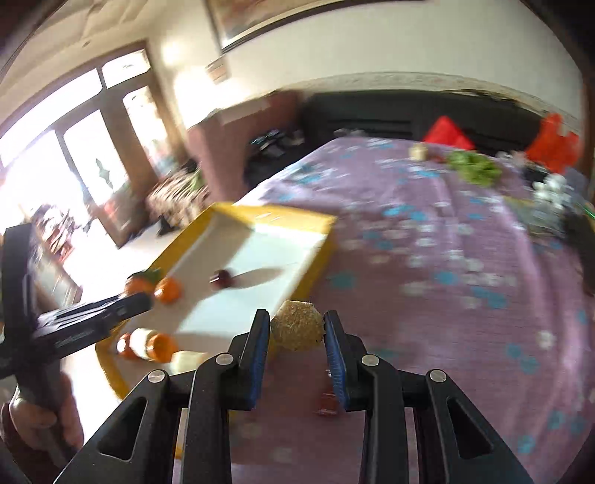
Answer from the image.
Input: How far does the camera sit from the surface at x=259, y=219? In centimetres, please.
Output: 35 centimetres
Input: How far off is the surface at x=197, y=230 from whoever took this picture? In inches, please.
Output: 14 inches
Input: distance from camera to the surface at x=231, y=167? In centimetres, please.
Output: 130 centimetres
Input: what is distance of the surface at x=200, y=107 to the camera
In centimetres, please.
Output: 220 centimetres
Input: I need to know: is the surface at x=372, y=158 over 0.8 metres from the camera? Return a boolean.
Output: False
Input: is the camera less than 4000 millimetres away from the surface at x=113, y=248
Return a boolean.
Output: True
